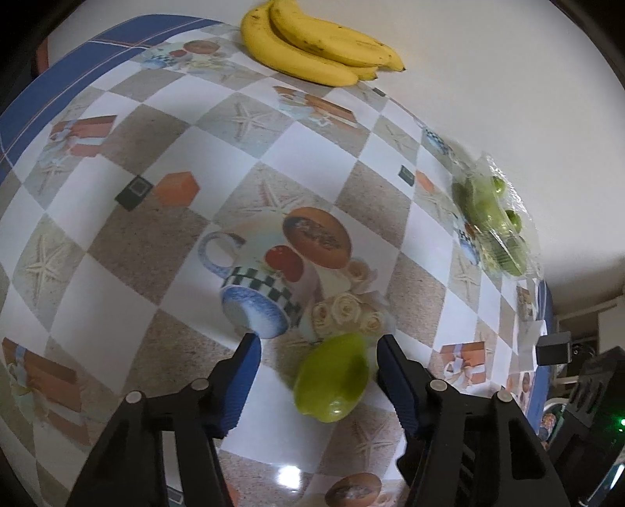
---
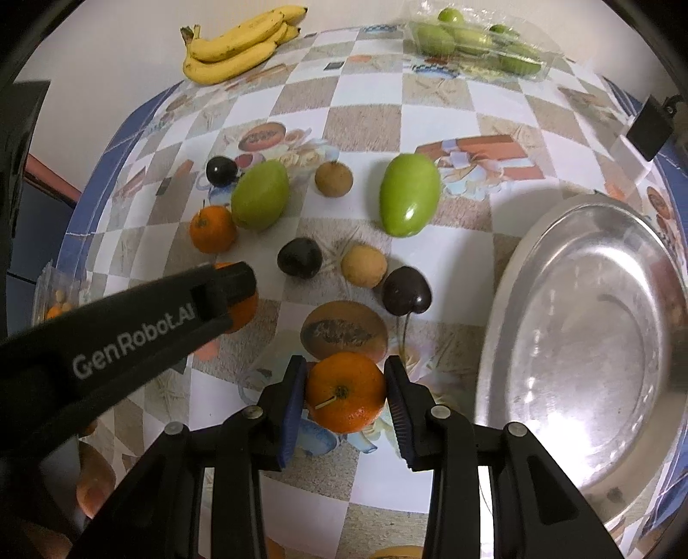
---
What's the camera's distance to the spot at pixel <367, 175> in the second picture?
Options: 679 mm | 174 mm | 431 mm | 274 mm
174 mm
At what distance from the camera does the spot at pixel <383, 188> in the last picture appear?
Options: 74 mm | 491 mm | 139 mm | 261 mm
139 mm
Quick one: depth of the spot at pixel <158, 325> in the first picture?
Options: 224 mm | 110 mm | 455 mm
110 mm
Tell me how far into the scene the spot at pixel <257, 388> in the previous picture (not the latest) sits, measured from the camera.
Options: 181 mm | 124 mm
124 mm
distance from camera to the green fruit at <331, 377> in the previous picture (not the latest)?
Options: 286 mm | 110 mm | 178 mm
110 mm
